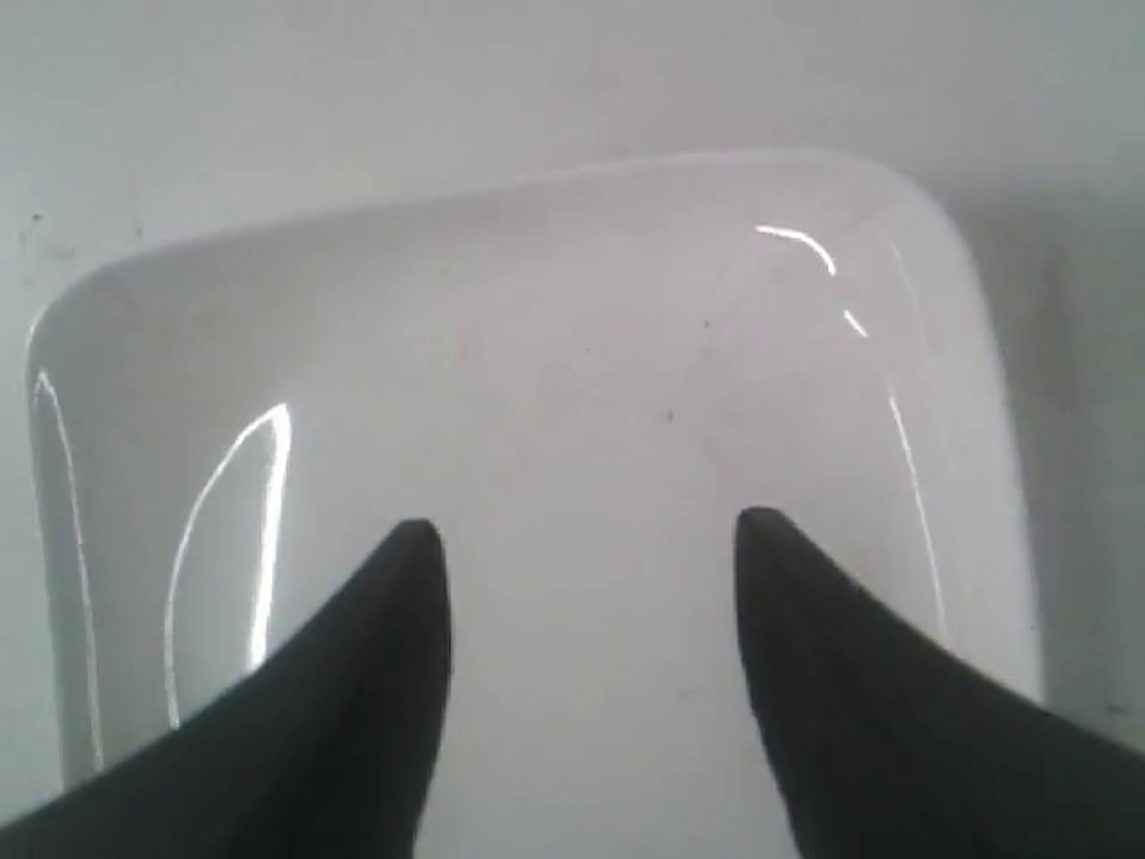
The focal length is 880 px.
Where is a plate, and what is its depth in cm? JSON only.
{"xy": [537, 305], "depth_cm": 22.9}
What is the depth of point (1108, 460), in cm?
20.0
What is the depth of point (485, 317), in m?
0.232
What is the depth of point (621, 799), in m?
0.218
